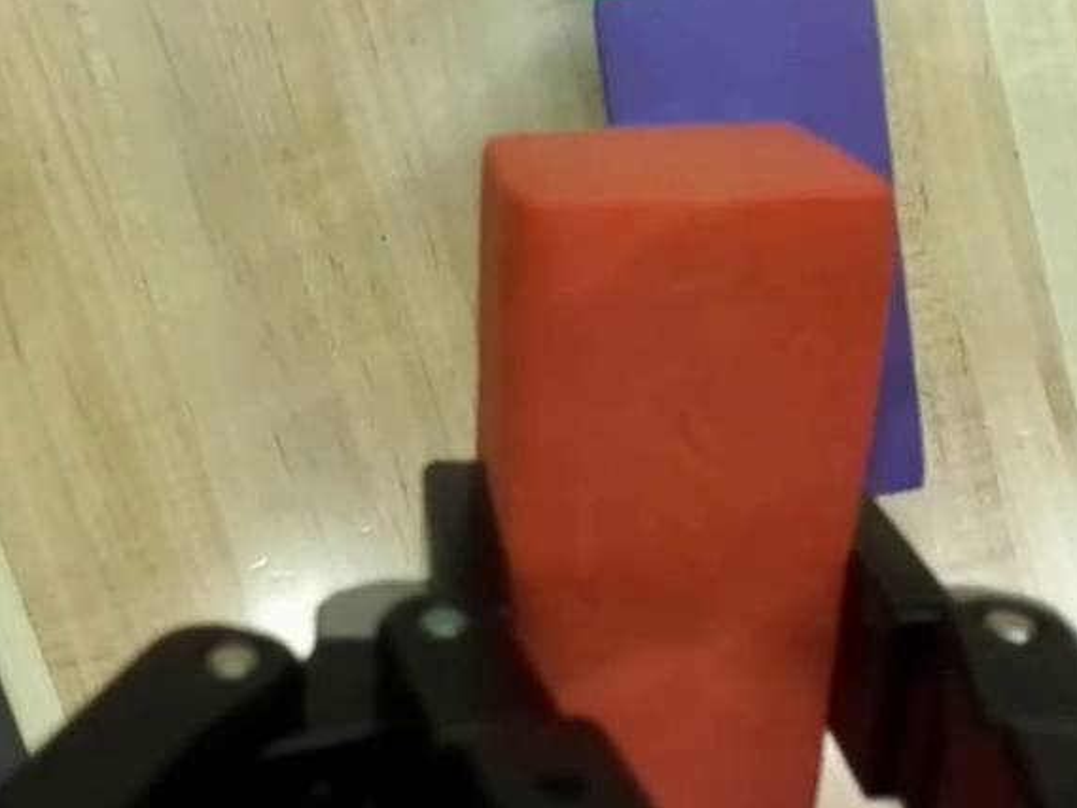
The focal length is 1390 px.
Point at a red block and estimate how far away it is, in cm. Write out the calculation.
Position in the image: (686, 366)
Edges: (491, 492), (862, 498)
Size in the image = √((862 − 491)² + (498 − 492)²) = 371 px
Physical size ≈ 3.7 cm
Depth = focal length × physical size ÷ size in the image = 1390 × 3.7 ÷ 371 = 13.9 cm
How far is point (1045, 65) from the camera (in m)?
0.392
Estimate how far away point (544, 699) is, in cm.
11.3
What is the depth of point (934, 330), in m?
0.414
